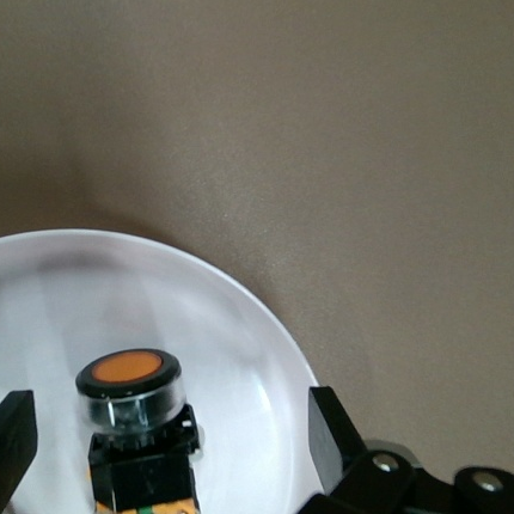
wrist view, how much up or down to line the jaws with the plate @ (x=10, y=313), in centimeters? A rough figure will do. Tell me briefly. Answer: 3 centimetres up in the wrist view.
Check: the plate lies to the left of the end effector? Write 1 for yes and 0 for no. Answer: 1
